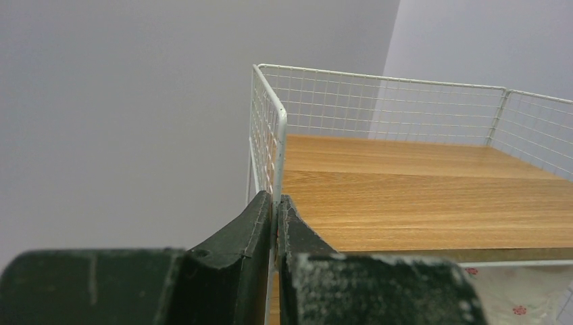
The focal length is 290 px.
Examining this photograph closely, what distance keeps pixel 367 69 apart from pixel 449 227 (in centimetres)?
51.4

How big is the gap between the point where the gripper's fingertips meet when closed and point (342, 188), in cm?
8.2

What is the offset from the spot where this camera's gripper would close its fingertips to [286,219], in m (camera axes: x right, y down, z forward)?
(0.006, 0.002, -0.044)

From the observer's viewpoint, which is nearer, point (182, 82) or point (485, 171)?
point (485, 171)

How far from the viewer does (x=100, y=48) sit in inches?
16.78

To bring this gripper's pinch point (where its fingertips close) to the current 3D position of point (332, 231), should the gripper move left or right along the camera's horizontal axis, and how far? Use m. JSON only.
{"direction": "right", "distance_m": 0.032}

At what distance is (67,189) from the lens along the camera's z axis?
47.4 centimetres

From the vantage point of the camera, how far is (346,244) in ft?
0.505

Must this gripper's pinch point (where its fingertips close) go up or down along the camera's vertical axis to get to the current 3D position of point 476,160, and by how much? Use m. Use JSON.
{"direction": "up", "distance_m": 0.023}

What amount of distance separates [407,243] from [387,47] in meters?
0.614

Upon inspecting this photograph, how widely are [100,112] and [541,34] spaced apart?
730mm

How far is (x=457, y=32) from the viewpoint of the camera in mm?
569

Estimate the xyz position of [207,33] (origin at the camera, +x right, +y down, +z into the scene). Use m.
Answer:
(-0.124, -0.211, 0.463)

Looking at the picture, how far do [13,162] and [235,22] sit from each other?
40.4 cm

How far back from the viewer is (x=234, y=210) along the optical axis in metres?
0.580

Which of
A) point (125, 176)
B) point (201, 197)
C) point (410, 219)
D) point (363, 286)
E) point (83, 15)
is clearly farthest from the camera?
point (201, 197)

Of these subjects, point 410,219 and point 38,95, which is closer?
point 410,219

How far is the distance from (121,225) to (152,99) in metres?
0.230

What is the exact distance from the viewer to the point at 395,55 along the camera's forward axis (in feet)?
2.184

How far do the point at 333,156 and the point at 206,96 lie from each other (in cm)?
29.9

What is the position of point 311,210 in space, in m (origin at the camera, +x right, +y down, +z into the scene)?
(0.016, 0.027, 0.183)

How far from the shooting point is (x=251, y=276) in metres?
0.070

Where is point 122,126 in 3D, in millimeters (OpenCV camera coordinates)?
(-260, -64, 466)

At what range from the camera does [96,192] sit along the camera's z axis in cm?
48.7

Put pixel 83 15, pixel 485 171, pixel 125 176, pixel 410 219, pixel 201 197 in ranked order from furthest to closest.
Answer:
pixel 201 197
pixel 125 176
pixel 83 15
pixel 485 171
pixel 410 219

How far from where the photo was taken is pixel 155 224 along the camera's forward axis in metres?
0.534

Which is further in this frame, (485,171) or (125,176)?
(125,176)
